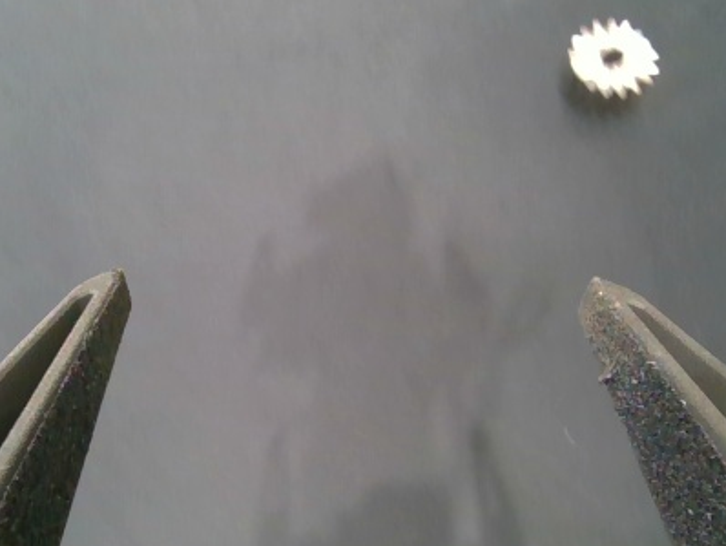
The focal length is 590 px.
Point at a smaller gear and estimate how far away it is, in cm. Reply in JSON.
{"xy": [611, 53], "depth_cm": 31.6}
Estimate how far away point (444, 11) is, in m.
0.363
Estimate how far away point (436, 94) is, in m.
0.351
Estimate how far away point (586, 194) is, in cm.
32.2
